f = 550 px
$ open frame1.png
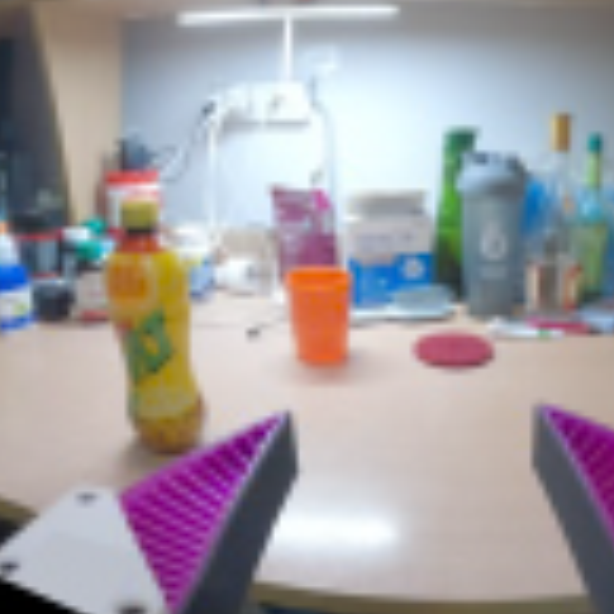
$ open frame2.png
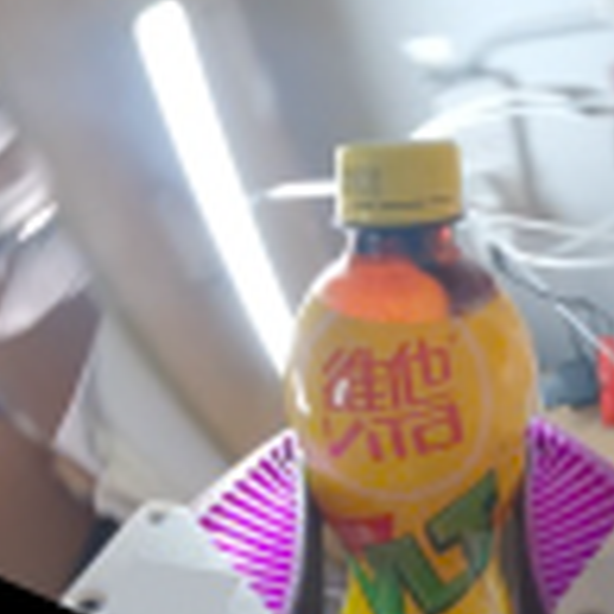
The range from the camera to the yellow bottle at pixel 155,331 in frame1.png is 41.8 cm.
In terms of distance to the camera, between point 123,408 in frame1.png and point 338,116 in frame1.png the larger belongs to point 338,116 in frame1.png.
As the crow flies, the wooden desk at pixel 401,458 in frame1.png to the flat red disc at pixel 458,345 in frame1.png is 24.1 cm.
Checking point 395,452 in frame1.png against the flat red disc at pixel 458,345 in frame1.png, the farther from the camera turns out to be the flat red disc at pixel 458,345 in frame1.png.
